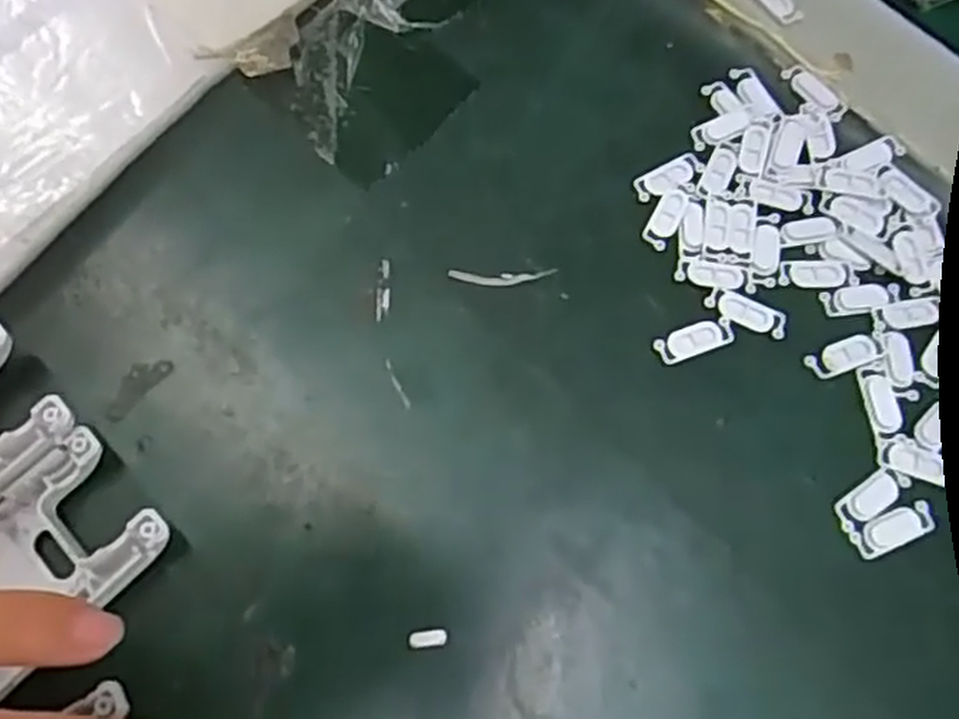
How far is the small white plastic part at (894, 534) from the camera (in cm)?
23.5
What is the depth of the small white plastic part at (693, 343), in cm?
25.3
